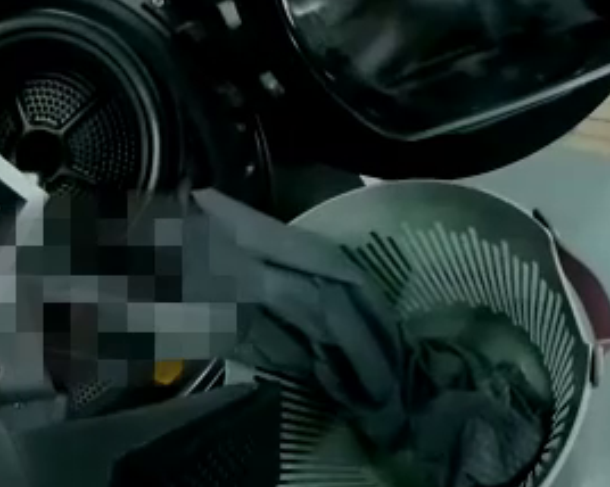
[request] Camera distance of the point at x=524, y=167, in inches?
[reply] 23.5 inches.
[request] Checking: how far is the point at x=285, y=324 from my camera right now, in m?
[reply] 0.372 metres.
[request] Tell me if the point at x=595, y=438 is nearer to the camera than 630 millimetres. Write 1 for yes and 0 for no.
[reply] 1
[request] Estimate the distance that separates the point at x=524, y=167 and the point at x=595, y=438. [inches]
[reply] 21.2 inches.
